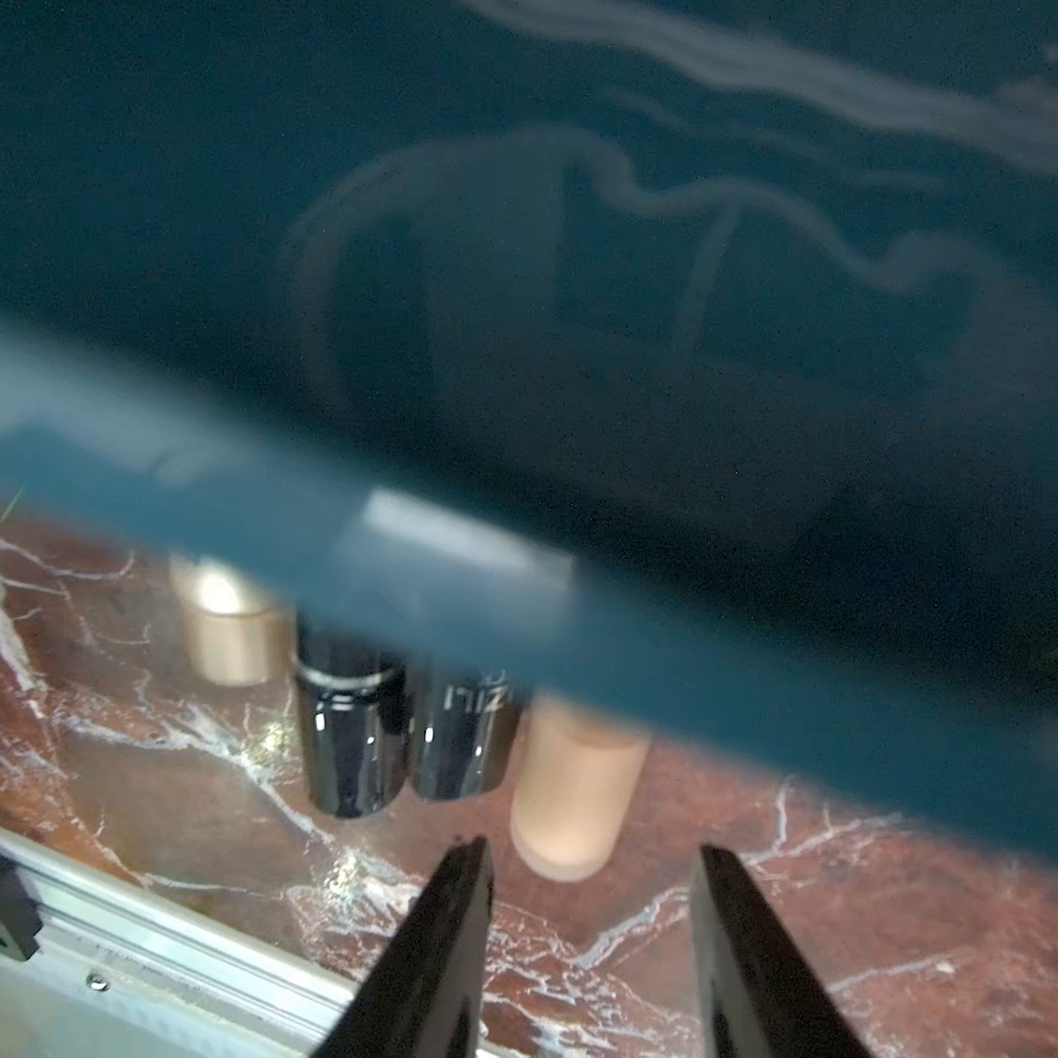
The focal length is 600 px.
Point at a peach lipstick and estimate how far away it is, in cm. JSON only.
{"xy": [576, 796], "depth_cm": 9.8}
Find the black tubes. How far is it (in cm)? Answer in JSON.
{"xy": [401, 733], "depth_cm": 10.6}
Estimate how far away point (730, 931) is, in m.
0.07
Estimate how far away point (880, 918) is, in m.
0.12
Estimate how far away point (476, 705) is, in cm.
9.4
